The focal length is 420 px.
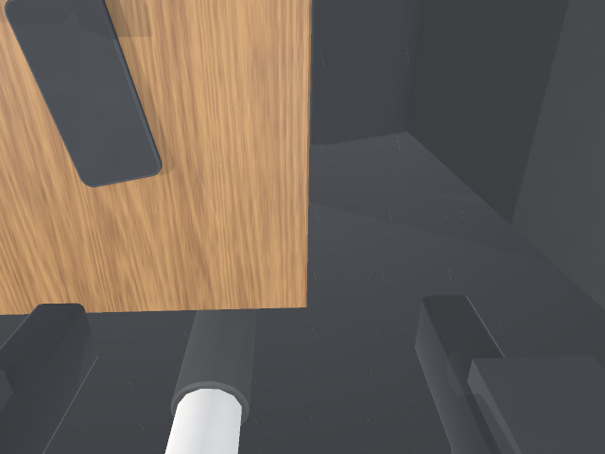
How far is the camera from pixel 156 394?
63.24 inches

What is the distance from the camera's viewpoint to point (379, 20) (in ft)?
3.485

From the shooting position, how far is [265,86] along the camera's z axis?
346 millimetres

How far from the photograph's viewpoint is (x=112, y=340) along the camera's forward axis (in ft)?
4.851

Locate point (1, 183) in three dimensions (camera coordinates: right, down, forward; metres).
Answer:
(-0.266, -0.038, 0.372)

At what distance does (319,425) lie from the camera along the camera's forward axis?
172.9 cm

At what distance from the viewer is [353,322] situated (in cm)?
149.5

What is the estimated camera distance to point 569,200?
0.523 metres

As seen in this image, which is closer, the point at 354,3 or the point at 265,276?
the point at 265,276

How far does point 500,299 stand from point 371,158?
722mm

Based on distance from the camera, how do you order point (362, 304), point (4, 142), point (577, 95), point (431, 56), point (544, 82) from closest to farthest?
point (4, 142) → point (577, 95) → point (544, 82) → point (431, 56) → point (362, 304)

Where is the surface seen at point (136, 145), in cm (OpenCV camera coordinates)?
(-14.0, -6.9, 35.4)

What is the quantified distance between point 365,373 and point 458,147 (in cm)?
105.3

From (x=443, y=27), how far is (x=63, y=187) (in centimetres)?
84.8

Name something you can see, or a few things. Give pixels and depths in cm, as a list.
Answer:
- phone (86, 87): 33.2 cm

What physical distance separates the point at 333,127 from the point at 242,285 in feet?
2.731

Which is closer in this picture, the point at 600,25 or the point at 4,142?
the point at 4,142

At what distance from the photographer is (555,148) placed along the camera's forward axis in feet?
1.800
